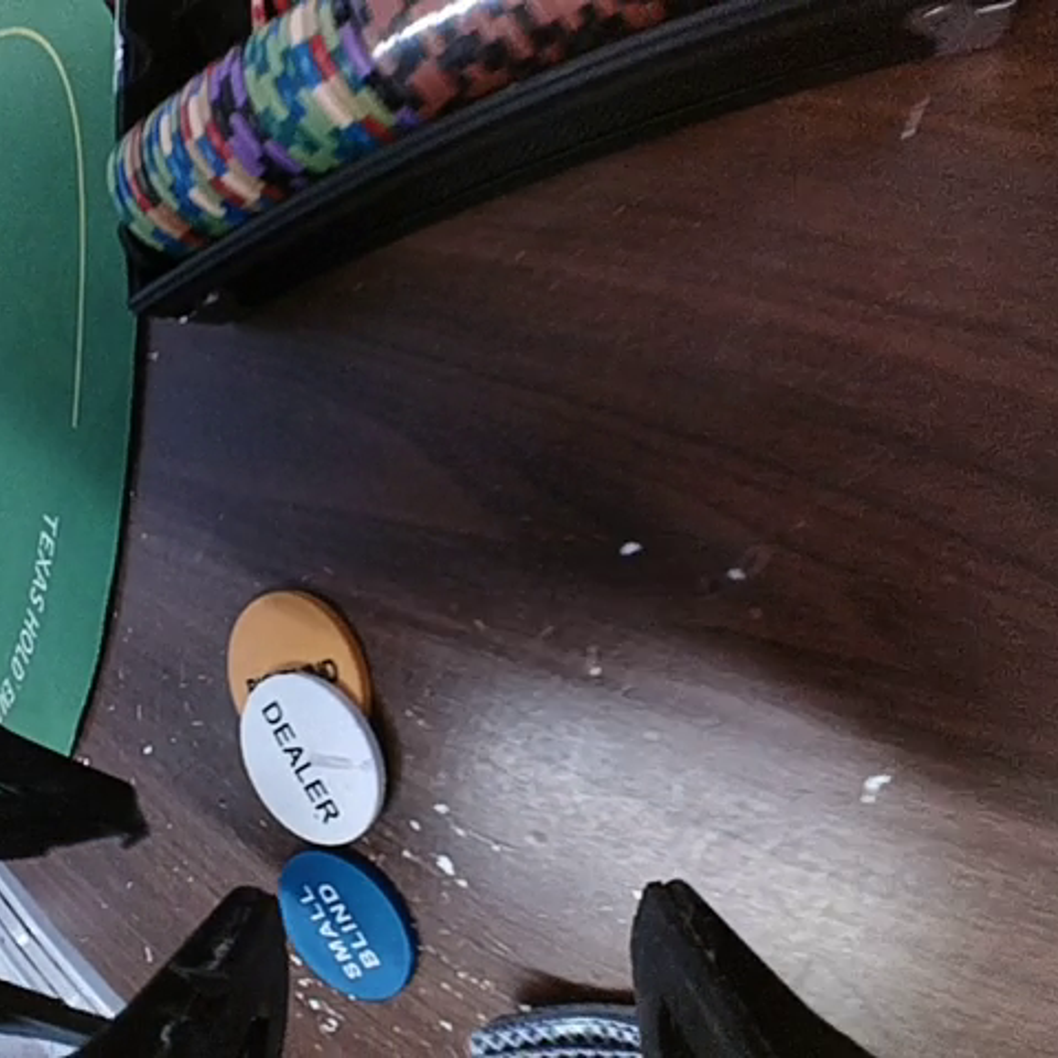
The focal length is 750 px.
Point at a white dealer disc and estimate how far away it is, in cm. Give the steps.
Position in the image: (311, 750)
Edges: (272, 677), (354, 841)
Apparent size = √((354 − 272)² + (841 − 677)²) = 183 px
Real size ≈ 4.7 cm
Depth = focal length × real size / apparent size = 750 × 4.7 / 183 = 19.3 cm
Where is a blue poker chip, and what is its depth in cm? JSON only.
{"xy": [344, 915], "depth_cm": 18.6}
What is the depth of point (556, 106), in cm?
11.5
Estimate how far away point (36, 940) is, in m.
0.322
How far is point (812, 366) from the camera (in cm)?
12.1
